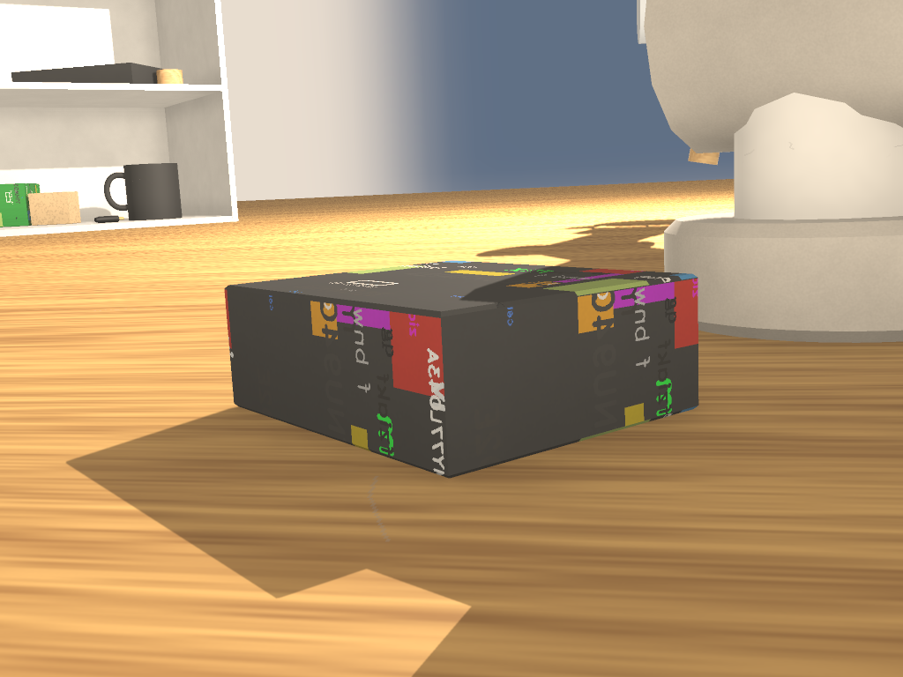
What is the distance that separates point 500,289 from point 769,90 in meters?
0.15

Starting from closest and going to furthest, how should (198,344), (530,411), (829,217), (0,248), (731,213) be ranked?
(530,411) < (829,217) < (198,344) < (731,213) < (0,248)

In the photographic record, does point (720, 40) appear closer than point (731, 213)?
Yes

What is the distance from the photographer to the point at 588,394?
0.623 ft

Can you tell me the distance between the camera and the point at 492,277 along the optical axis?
22.0 centimetres

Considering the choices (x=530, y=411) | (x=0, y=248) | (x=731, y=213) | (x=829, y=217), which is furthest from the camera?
(x=0, y=248)

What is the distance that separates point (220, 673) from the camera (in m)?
0.11

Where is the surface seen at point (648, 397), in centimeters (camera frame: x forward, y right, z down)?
(20.1, 4.1, 1.2)

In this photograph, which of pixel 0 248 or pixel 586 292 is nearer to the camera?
pixel 586 292

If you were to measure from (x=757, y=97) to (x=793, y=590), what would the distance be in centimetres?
22.0

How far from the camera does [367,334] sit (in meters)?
0.18

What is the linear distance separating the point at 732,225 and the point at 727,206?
3.511 ft

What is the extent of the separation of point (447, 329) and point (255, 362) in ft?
0.24

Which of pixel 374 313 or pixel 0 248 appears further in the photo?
pixel 0 248

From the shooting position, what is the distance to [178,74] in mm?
1640

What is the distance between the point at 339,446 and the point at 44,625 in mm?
82

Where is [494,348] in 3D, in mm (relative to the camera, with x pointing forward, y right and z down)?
(174, 8, 2)

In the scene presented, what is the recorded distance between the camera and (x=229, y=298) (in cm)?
23.0

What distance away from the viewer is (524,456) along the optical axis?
18.1cm

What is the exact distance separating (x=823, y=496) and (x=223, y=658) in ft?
0.31

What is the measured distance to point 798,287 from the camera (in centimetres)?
28.2

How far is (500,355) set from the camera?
0.573ft

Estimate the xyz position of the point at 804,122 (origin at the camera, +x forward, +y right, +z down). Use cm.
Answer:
(29.5, 10.8, -6.6)
